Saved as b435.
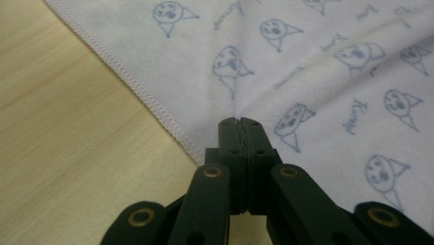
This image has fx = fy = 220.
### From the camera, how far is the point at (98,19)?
12.6 cm

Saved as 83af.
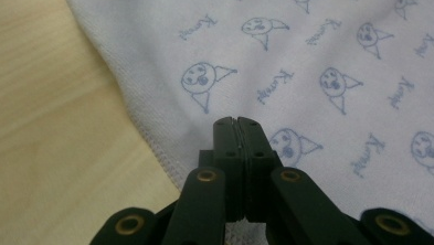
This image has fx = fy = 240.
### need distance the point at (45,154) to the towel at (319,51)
16.3 cm

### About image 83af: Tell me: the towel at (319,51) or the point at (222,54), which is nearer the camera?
the point at (222,54)

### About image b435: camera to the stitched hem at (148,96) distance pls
10.8 cm

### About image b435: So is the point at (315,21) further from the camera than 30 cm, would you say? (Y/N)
N

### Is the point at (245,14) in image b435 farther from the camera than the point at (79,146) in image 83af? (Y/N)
Y

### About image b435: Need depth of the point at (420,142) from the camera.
13.5 cm

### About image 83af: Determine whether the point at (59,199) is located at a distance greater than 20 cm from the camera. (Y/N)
N

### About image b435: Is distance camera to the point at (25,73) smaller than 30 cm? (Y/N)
Y

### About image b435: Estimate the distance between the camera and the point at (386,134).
13.2 cm

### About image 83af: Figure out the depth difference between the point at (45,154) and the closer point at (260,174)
2.6 cm

